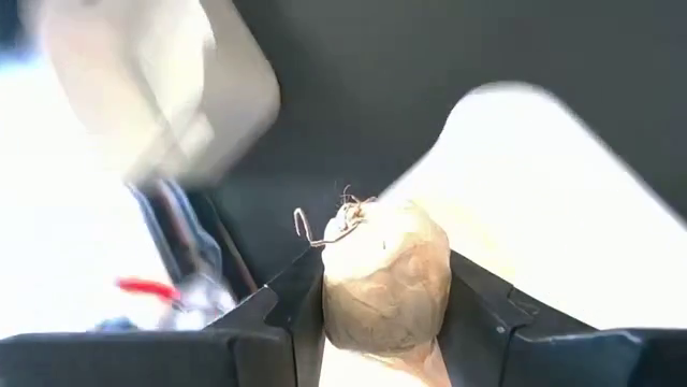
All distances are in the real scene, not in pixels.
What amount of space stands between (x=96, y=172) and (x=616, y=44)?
497mm

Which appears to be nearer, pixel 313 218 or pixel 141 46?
pixel 313 218

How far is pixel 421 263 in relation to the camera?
0.271 feet

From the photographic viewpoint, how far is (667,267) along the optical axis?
0.533 ft

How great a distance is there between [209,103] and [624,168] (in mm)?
228

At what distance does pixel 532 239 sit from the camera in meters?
0.186

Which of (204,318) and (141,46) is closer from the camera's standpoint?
(204,318)

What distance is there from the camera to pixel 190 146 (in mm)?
241

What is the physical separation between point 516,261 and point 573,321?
0.140m

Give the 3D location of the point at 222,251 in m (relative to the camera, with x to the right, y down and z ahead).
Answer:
(-0.103, 0.045, 0.287)

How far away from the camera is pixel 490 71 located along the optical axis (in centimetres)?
19.2

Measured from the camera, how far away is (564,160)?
17.9 centimetres

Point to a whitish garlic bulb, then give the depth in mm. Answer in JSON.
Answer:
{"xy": [383, 273], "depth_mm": 81}

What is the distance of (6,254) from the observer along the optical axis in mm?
547

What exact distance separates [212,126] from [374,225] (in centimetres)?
17.8

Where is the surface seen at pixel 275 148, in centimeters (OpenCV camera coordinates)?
(-5.4, -3.6, 26.6)

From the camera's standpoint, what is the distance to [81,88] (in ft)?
0.978

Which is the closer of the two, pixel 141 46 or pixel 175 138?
pixel 175 138
